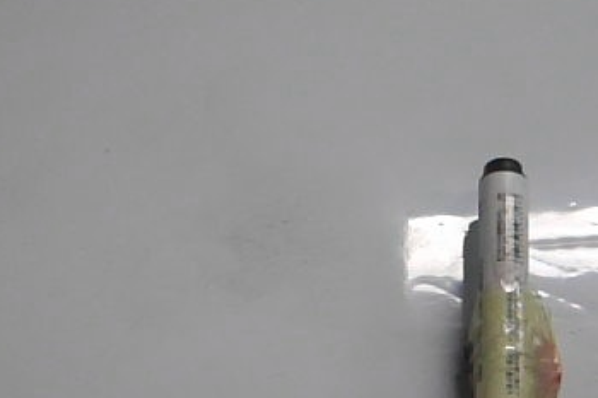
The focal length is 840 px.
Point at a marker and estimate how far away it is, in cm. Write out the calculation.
Pixel: (511, 333)
Edges: (464, 366), (559, 353)
Size in the image = √((559 − 464)² + (366 − 353)²) = 96 px
Real size ≈ 3.1 cm
Depth = focal length × real size / size in the image = 840 × 3.1 / 96 = 27.1 cm
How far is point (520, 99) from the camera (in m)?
0.322
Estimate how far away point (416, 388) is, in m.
0.278
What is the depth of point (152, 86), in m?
0.326
